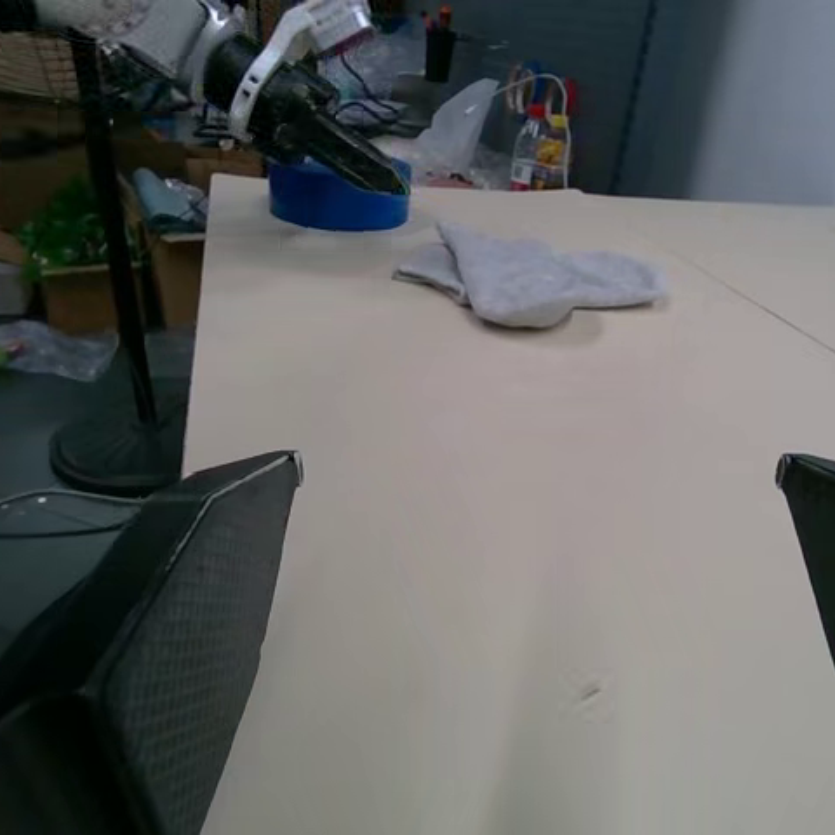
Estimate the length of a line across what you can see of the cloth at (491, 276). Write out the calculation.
Physical size ≈ 16.2 cm
Edge pixels: (406, 261), (639, 304)
Apparent size = √((639 - 406)² + (304 - 261)²) = 237 px
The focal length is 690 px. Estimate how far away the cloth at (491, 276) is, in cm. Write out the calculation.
Distance = focal length · physical size / apparent size = 690 · 16.2 / 237 = 47.2 cm
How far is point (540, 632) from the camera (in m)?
0.199
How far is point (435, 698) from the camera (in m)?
0.177
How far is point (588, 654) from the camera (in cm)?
19.4
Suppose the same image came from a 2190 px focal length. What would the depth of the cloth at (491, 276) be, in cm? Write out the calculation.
Distance = focal length · physical size / apparent size = 2190 · 16.2 / 237 = 149.7 cm
